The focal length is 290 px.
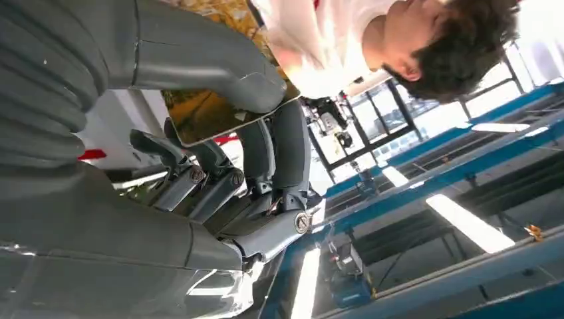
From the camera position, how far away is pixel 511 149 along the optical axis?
3.566 meters

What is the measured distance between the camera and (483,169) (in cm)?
365.1

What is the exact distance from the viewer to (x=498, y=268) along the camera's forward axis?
1.780 metres

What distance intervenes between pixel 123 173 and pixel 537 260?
7.643 feet

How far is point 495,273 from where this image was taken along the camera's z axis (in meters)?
1.785

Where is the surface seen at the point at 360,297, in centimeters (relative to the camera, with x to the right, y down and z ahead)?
(51.9, 90.9, 191.5)

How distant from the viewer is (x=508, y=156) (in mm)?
3595

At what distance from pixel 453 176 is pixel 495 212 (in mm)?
959

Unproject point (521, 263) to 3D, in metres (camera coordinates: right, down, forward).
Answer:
(1.465, 0.623, 1.743)

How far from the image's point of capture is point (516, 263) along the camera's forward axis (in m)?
1.751

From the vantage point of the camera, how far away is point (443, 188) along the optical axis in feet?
12.279

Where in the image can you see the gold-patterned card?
[213, 100]

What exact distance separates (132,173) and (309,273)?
244.5 cm

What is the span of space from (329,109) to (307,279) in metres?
2.145

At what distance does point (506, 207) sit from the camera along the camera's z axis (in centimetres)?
277.3
